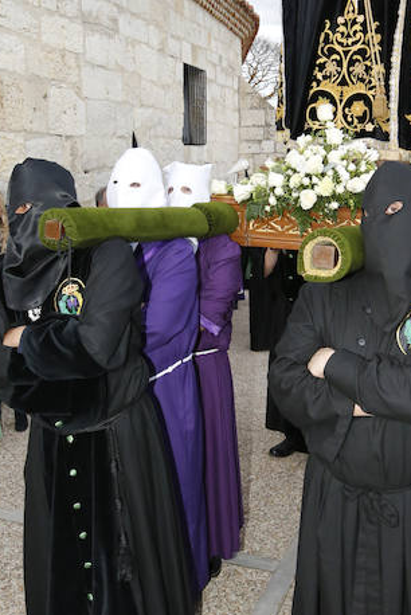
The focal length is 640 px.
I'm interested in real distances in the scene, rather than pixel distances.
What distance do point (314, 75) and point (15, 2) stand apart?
3131mm

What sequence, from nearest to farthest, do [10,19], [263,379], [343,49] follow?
1. [343,49]
2. [10,19]
3. [263,379]

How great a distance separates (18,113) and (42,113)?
1.20 feet

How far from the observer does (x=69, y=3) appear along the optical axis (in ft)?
22.9

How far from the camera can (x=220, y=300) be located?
3.68 m

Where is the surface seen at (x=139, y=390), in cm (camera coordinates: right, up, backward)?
(-27, -33, -273)

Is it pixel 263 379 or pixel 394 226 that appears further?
pixel 263 379

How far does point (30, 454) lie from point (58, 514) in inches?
11.3

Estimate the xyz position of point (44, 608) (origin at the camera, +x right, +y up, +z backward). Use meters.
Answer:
(-0.66, -1.26, -2.92)

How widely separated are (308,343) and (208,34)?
9.71 m

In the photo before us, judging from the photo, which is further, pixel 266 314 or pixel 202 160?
pixel 202 160

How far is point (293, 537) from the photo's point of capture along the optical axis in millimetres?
4104

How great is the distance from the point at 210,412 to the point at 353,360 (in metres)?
1.80

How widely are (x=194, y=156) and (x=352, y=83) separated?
5613mm

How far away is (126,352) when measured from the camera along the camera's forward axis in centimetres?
264

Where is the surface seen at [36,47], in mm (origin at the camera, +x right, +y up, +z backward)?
(-1730, 2690, -6620)

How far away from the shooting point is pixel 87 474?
2.67m

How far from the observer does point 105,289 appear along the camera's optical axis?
249 cm

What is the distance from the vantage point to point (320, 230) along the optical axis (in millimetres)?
2073

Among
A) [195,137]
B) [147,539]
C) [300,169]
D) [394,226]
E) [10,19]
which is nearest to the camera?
[394,226]

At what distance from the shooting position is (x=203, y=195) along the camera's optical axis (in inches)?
150

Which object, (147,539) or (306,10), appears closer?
(147,539)

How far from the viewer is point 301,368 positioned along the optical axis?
7.35 feet
